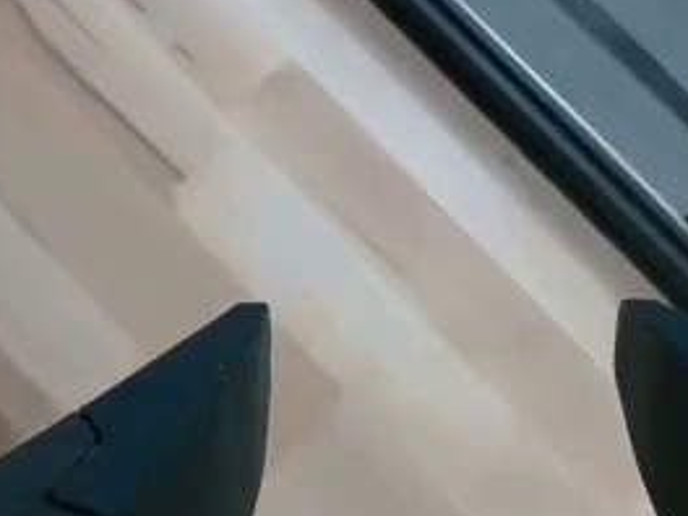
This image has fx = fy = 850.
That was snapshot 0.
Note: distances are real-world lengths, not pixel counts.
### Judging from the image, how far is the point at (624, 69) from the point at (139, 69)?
Taking depth into account, the point at (624, 69) and the point at (139, 69) are 149.4 cm apart.

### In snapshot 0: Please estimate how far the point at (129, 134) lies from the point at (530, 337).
The vector from the point at (129, 134) to the point at (530, 337) has a length of 17.7 cm.

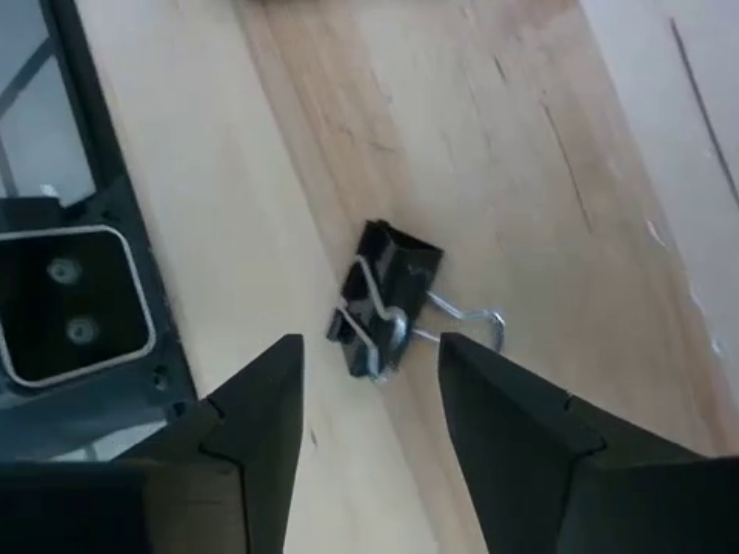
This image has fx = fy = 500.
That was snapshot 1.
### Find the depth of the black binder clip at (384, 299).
Relative to the camera, the black binder clip at (384, 299) sits at a depth of 11.4 cm.

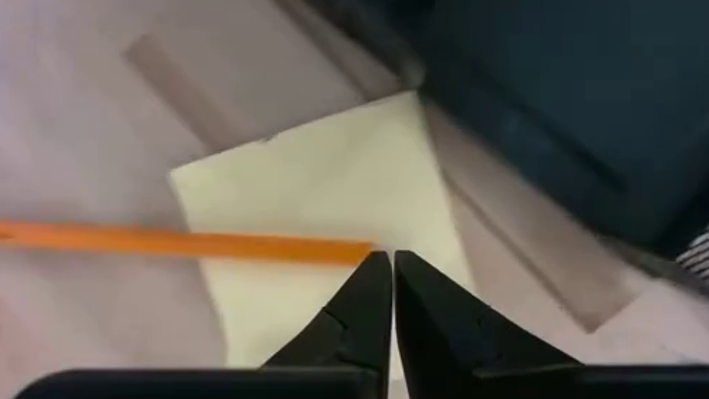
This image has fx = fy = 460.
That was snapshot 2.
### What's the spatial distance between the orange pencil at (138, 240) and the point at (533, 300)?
A string stretched from the orange pencil at (138, 240) to the point at (533, 300) would measure 12.0 cm.

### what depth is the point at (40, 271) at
Relative to the camera, the point at (40, 271) sits at a depth of 15.1 cm.

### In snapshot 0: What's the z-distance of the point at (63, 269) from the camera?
The point at (63, 269) sits 29.6 cm from the camera.

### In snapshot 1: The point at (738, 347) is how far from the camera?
The point at (738, 347) sits 9.3 cm from the camera.

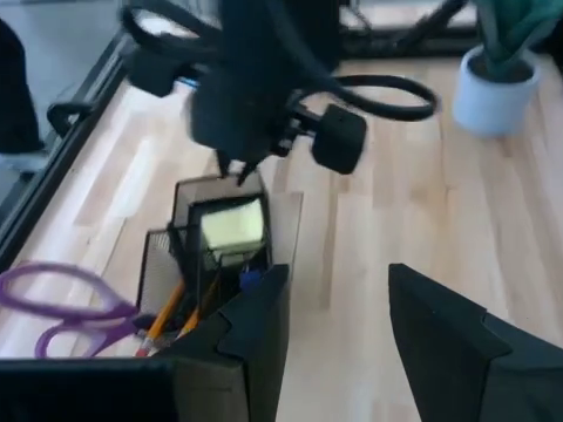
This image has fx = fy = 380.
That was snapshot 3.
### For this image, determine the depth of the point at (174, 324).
From where the picture was taken, the point at (174, 324) is about 32.0 cm away.

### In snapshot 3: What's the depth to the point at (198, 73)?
Relative to the camera, the point at (198, 73) sits at a depth of 28.9 cm.

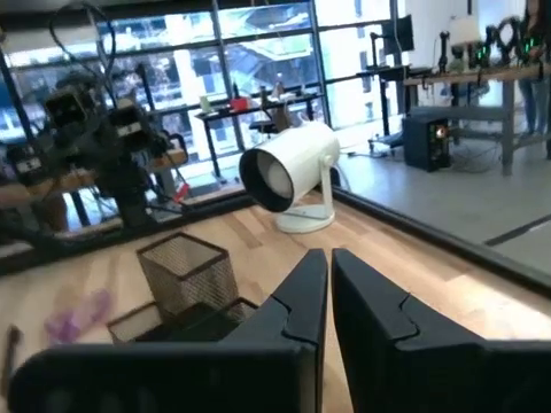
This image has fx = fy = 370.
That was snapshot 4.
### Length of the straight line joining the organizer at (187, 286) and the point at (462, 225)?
The 3D distance between the organizer at (187, 286) and the point at (462, 225) comes to 243.3 cm.

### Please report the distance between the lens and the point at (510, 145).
Seen from the camera, the point at (510, 145) lies at a depth of 298.6 cm.

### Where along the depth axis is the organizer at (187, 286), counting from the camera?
From the lens, the organizer at (187, 286) is about 33.7 cm away.

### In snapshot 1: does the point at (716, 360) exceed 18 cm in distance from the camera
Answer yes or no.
no

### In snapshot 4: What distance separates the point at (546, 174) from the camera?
The z-distance from the camera to the point at (546, 174) is 287.5 cm.

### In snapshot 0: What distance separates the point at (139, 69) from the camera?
The estimated depth of the point at (139, 69) from the camera is 33.3 cm.

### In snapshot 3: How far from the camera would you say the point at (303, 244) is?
Looking through the camera, the point at (303, 244) is about 44.5 cm away.

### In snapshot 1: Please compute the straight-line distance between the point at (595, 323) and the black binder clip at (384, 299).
The estimated distance from the black binder clip at (384, 299) to the point at (595, 323) is 4.3 cm.

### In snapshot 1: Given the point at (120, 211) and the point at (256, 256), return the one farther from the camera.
Given the point at (120, 211) and the point at (256, 256), the farther one from the lens is the point at (120, 211).

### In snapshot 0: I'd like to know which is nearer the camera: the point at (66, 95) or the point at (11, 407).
Of the point at (66, 95) and the point at (11, 407), the shallower in depth is the point at (11, 407).

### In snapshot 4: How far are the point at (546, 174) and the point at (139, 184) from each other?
The point at (546, 174) and the point at (139, 184) are 328.7 cm apart.

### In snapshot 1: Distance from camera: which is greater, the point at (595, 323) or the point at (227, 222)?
In terms of distance to the camera, between the point at (595, 323) and the point at (227, 222) the larger belongs to the point at (227, 222).

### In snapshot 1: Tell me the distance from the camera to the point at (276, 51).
The distance between the lens and the point at (276, 51) is 13.2 cm.

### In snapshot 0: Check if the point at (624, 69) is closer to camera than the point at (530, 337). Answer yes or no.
no

